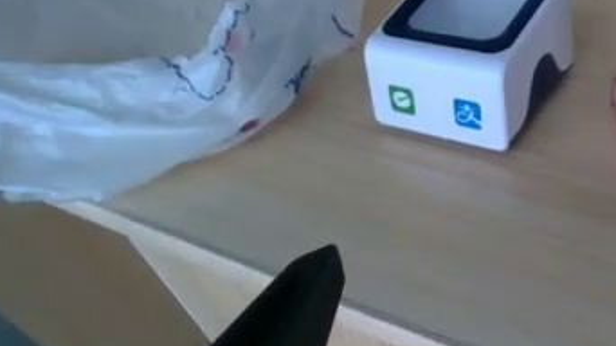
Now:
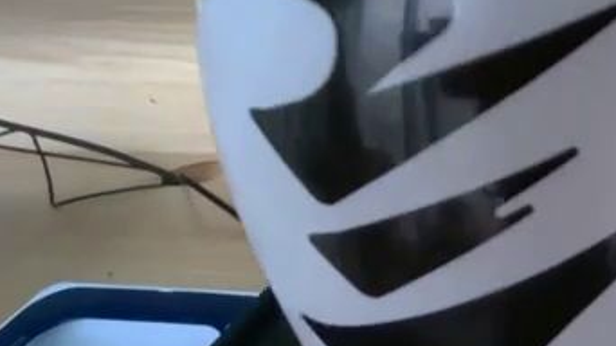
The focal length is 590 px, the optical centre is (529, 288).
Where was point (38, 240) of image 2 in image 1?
out of view
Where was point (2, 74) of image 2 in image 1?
out of view
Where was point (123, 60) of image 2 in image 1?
out of view
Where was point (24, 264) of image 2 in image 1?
out of view
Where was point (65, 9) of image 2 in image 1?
out of view
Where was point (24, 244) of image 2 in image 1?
out of view
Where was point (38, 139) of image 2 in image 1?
out of view
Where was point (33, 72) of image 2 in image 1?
out of view
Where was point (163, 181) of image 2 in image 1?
out of view
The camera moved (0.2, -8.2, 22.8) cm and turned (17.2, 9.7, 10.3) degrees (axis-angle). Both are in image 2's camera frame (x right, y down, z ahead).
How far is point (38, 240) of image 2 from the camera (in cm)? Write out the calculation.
In image 1: out of view, so can't triangulate
Depth by eye: about 38.3 cm
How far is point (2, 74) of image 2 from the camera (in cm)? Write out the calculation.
In image 1: out of view, so can't triangulate
Depth by eye: about 49.1 cm
